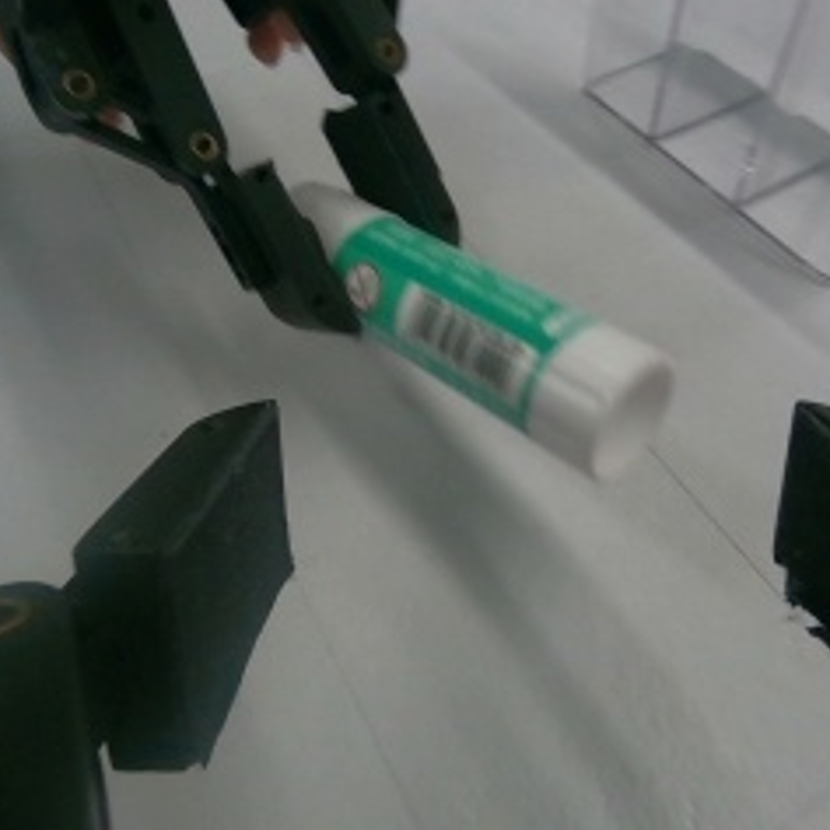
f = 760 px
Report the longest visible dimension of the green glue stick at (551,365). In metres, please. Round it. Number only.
0.07

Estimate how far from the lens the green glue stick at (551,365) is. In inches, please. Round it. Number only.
5

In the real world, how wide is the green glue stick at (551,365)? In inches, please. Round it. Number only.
1

